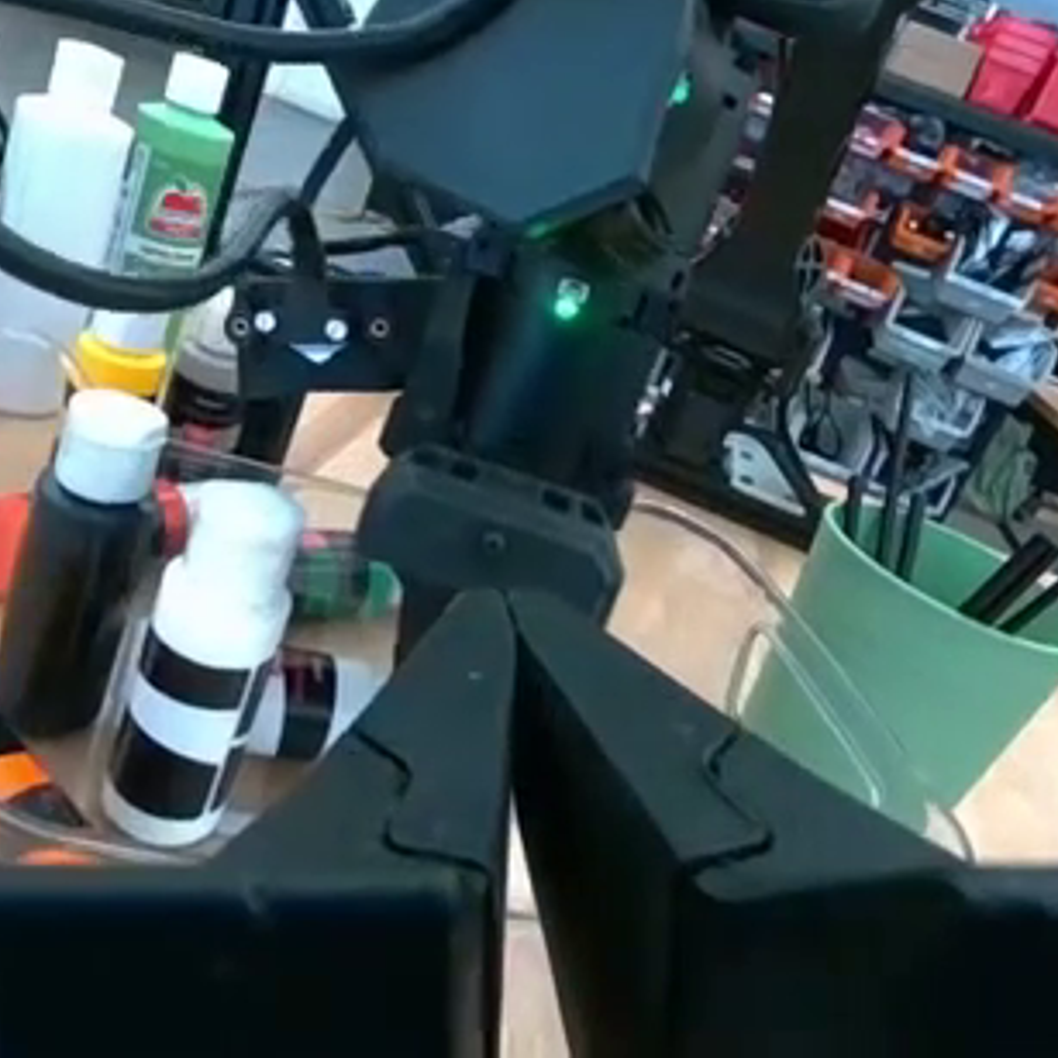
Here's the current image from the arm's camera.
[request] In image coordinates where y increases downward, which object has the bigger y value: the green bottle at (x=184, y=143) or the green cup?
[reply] The green cup.
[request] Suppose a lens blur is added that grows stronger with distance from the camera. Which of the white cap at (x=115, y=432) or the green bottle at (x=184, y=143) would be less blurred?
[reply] The white cap.
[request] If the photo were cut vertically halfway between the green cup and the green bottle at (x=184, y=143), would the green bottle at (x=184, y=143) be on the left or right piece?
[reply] Left.
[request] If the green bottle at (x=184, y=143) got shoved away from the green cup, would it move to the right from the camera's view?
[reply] No.
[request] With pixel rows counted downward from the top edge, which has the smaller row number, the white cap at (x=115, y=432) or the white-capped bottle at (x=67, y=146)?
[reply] The white-capped bottle.
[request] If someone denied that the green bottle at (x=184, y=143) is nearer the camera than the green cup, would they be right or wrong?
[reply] Right.
